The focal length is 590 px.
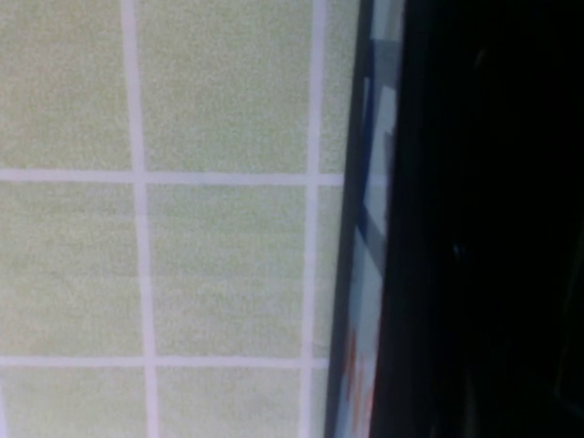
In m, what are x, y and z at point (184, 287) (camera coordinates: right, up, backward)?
(-0.027, -0.017, -0.145)

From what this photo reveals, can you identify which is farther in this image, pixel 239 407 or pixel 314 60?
pixel 239 407

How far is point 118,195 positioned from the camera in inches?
5.42

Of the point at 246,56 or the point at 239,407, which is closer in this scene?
the point at 246,56

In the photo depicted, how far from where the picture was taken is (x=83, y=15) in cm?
12.6

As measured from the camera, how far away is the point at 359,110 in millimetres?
132

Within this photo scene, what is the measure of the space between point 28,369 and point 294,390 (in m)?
0.068

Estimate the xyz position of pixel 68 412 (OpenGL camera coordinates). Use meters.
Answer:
(-0.059, -0.051, -0.155)

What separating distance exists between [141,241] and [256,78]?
47 mm

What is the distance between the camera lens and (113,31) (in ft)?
0.418

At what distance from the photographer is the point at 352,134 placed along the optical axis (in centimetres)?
13.4

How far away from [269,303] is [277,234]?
0.018m

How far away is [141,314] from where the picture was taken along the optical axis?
0.481 feet

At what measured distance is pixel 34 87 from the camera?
5.13 inches

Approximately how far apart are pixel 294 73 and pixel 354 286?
0.163 feet

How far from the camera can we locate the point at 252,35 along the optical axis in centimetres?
12.8

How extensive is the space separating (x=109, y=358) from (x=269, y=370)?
4.1cm

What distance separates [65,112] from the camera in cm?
13.2

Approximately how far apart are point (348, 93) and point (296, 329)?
0.195ft

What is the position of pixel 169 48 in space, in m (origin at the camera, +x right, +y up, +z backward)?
(-0.026, 0.037, -0.128)
